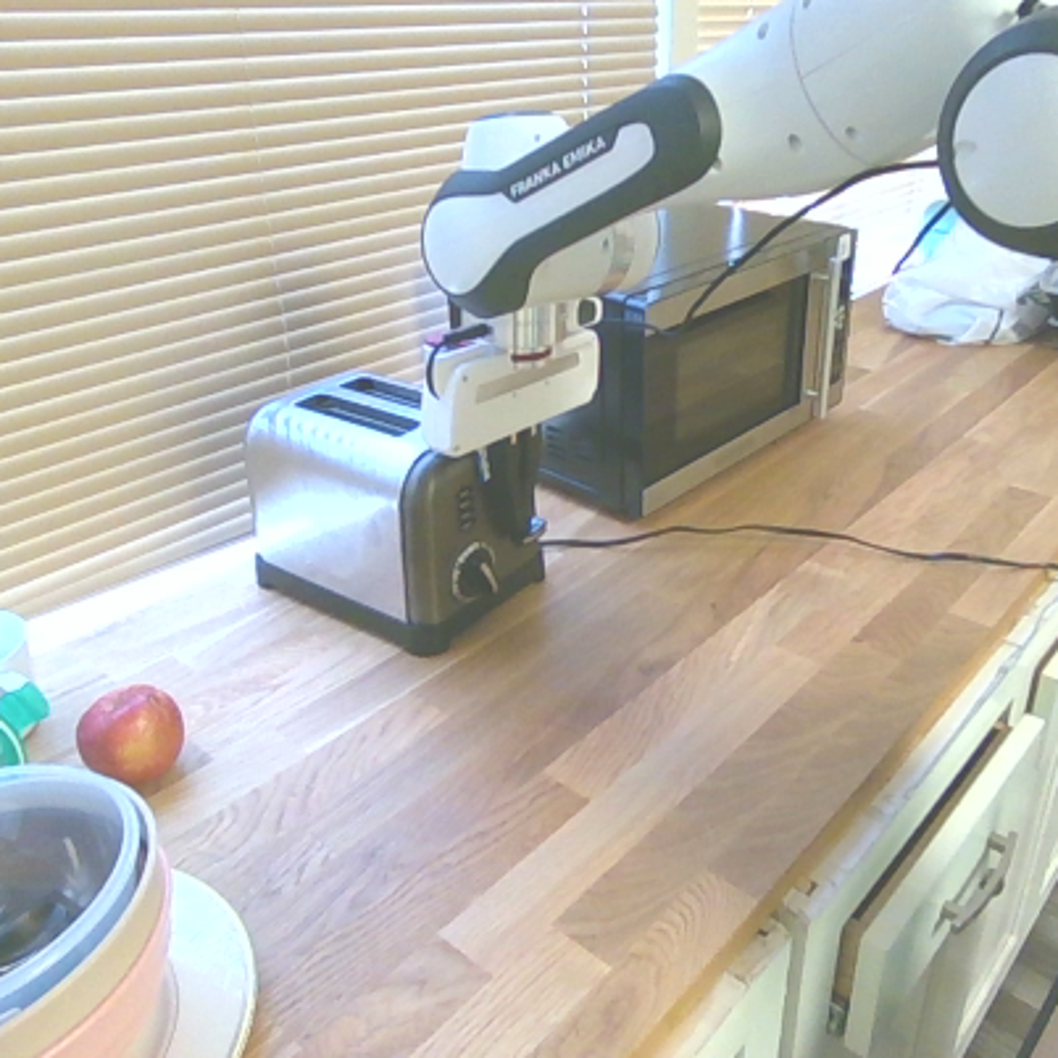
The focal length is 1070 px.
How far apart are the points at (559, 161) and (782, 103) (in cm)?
14.2
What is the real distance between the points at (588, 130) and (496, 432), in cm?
31.0
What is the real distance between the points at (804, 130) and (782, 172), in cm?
3.0
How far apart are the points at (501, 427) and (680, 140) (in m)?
0.347
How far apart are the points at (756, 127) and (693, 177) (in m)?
0.044
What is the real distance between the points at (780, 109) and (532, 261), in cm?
18.8
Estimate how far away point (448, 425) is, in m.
0.827
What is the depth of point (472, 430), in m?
0.849
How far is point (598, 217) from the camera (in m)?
0.635
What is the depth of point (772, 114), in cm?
57.5
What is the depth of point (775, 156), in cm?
58.8
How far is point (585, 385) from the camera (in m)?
0.961
